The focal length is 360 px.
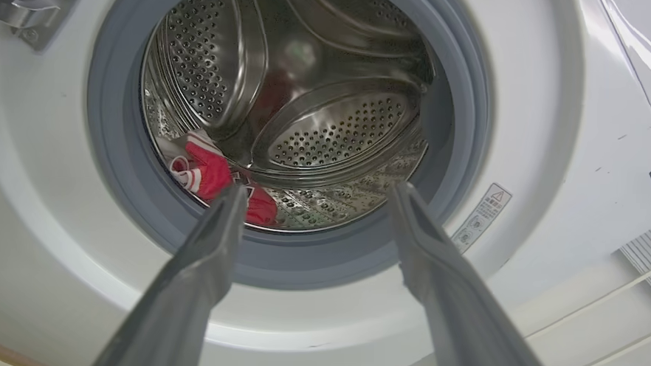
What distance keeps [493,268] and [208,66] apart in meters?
0.571

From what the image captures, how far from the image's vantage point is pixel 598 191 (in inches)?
13.02

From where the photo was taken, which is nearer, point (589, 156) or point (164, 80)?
point (589, 156)

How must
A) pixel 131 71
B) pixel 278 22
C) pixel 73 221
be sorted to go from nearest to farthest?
pixel 131 71, pixel 73 221, pixel 278 22

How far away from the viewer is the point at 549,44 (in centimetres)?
27.7

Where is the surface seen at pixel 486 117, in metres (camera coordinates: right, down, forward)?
(0.138, -0.056, 0.309)

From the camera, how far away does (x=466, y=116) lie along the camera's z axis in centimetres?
30.7

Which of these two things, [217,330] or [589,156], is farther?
[217,330]

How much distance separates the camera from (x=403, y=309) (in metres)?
0.425

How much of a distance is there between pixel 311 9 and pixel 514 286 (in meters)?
0.511

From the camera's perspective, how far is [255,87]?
26.74 inches

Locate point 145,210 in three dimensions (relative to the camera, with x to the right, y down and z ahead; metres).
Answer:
(-0.175, 0.027, 0.352)

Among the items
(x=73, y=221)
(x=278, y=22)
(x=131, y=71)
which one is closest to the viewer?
(x=131, y=71)

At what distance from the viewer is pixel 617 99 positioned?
0.288m

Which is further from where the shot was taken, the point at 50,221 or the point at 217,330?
the point at 217,330

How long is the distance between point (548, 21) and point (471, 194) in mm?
161

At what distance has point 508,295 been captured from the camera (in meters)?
0.395

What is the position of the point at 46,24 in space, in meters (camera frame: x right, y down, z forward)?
(-0.209, -0.118, 0.260)

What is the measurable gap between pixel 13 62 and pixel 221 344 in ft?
1.131

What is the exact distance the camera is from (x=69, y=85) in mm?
290

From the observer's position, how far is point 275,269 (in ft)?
1.308

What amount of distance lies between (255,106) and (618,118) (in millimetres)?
565

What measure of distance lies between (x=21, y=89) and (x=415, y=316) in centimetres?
44.1
